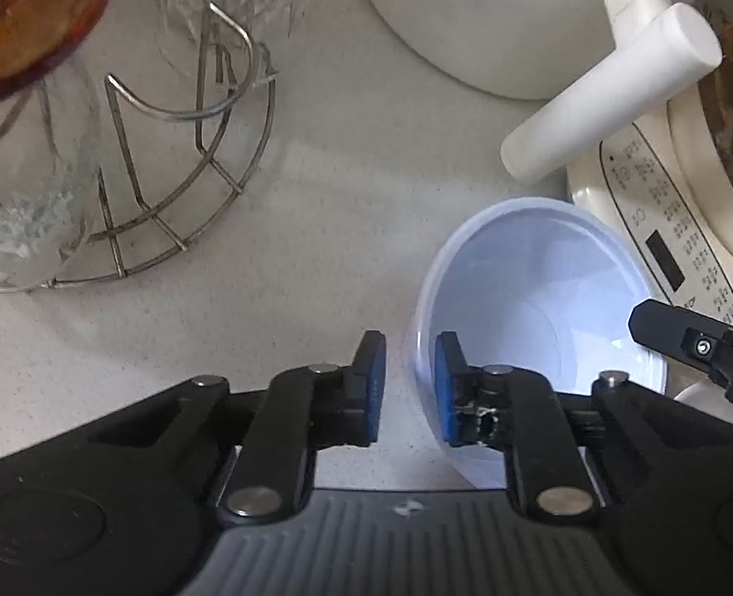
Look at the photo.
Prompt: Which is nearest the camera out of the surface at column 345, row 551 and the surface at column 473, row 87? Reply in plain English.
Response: The surface at column 345, row 551 is nearer.

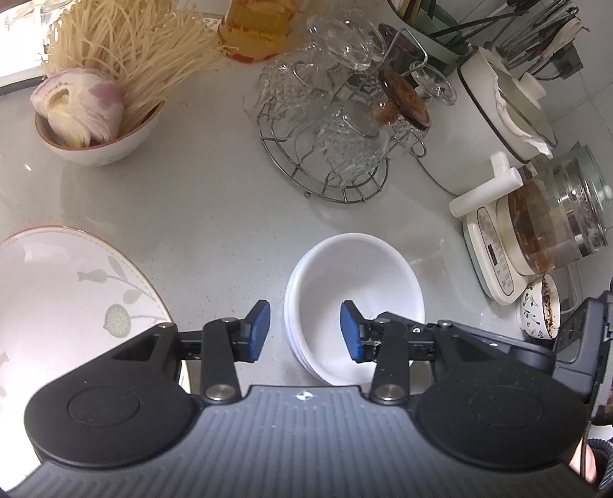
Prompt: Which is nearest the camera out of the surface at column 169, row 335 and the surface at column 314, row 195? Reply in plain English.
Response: The surface at column 169, row 335 is nearer.

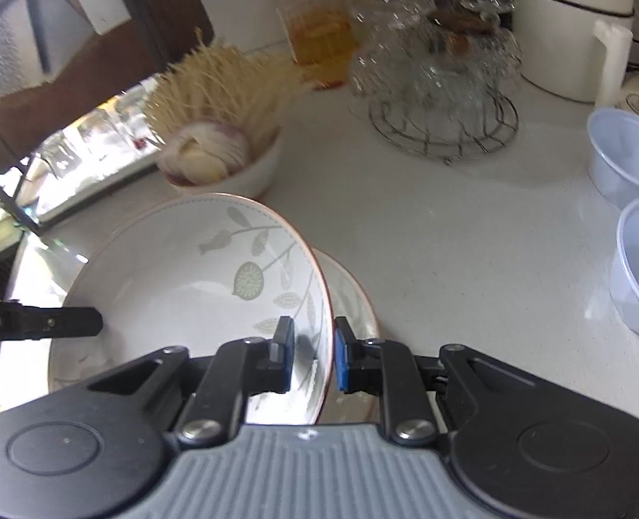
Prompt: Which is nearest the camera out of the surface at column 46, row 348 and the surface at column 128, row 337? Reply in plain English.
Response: The surface at column 128, row 337 is nearer.

